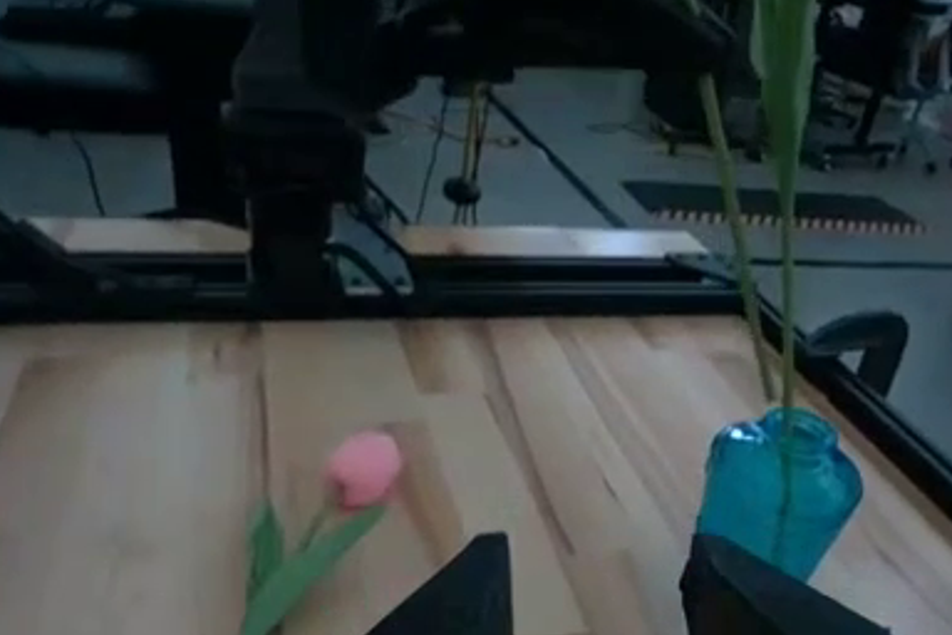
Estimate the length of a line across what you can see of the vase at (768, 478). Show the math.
Real span ≈ 6.7 cm
Edge pixels: (710, 451), (849, 517)
Apparent span = √((849 − 710)² + (517 − 451)²) = 154 px
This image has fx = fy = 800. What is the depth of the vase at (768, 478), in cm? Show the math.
Depth = focal length × real span / apparent span = 800 × 6.7 / 154 = 34.8 cm
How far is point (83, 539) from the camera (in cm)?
36.6
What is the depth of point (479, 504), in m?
0.43
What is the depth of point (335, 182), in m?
0.53
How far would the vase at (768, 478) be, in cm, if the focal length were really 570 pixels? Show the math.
Depth = focal length × real span / apparent span = 570 × 6.7 / 154 = 24.8 cm
